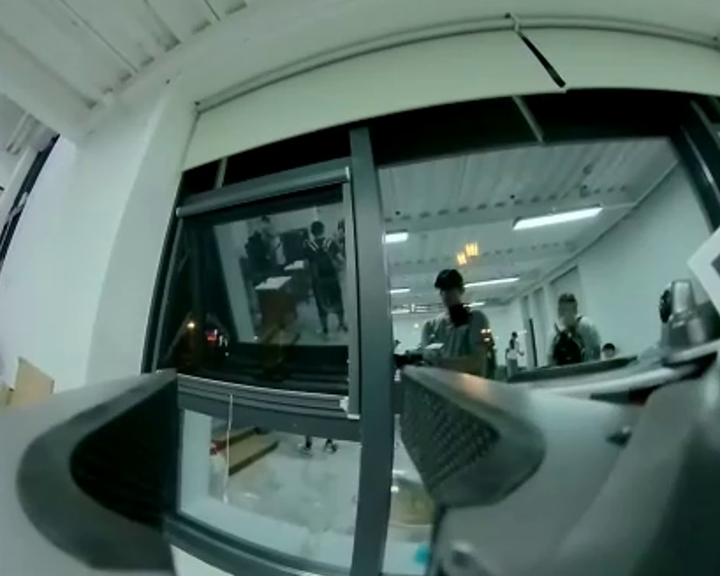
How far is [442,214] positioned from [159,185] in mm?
3145

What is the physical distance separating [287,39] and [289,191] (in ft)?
2.579

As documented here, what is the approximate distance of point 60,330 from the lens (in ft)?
2.196

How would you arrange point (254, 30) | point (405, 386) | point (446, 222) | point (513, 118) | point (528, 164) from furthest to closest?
point (446, 222) > point (528, 164) > point (513, 118) > point (254, 30) > point (405, 386)

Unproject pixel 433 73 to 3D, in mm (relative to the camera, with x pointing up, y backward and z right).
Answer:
(813, -858, 340)

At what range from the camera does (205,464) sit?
3.585 ft

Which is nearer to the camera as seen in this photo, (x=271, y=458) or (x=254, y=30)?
(x=254, y=30)

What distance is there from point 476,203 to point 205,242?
10.115ft

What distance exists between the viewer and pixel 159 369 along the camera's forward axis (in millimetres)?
866

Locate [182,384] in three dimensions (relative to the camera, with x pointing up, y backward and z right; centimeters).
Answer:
(-38.6, -82.2, -62.5)

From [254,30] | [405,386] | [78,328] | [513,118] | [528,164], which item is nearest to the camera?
[405,386]

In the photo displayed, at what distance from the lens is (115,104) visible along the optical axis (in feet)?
3.187

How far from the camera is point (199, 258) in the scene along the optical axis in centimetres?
98.2

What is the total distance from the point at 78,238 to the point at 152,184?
0.482 metres

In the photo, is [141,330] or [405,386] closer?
[405,386]

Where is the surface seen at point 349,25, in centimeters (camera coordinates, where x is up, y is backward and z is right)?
(114.8, -85.4, 3.1)

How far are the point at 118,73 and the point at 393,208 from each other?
3000mm

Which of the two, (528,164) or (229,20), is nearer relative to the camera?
(229,20)

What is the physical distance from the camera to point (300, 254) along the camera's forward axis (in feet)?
2.939

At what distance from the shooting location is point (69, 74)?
718 millimetres

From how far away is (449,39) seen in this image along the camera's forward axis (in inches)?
34.96

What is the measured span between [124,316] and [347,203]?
3.092 ft

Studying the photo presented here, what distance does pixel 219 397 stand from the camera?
79.3cm
